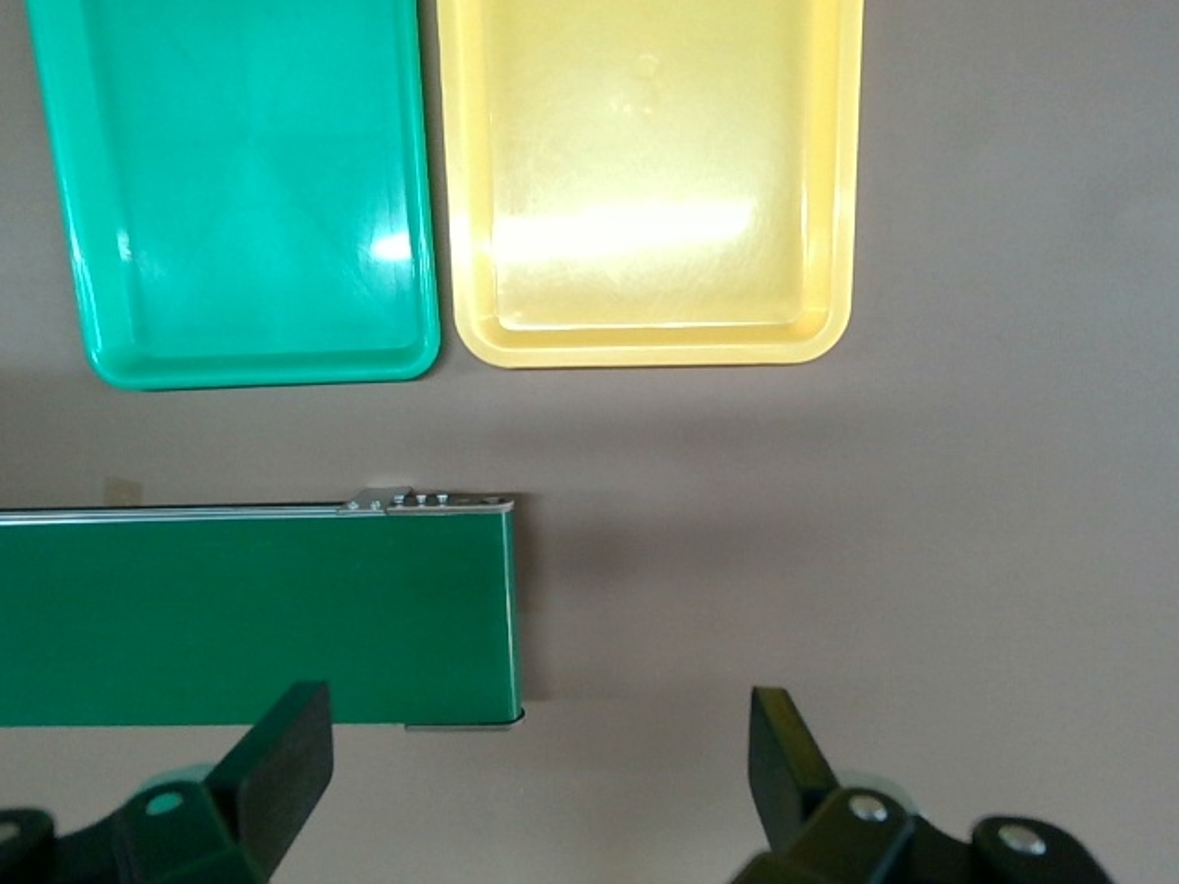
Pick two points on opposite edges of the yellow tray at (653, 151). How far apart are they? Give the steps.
Real size: about 26.4 cm
Opposite edges: (450, 183), (853, 183)
Size in the image = 853 - 450 = 403 px
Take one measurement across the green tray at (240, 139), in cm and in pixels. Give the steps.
Real size: about 25.1 cm
Opposite edges: (62, 201), (426, 175)
Size in the image = sqrt((426 - 62)^2 + (201 - 175)^2) = 365 px
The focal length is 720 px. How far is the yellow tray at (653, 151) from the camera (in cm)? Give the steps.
Depth = focal length * real size / size in the image = 720 * 26.4 / 403 = 47.2 cm
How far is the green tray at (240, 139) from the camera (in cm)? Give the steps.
Depth = focal length * real size / size in the image = 720 * 25.1 / 365 = 49.5 cm
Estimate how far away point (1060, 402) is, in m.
0.50
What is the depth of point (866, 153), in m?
0.48
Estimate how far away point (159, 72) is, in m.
0.48
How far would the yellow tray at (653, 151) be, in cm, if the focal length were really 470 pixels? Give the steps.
Depth = focal length * real size / size in the image = 470 * 26.4 / 403 = 30.8 cm
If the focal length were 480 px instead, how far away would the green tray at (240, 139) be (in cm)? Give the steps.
Depth = focal length * real size / size in the image = 480 * 25.1 / 365 = 33.0 cm
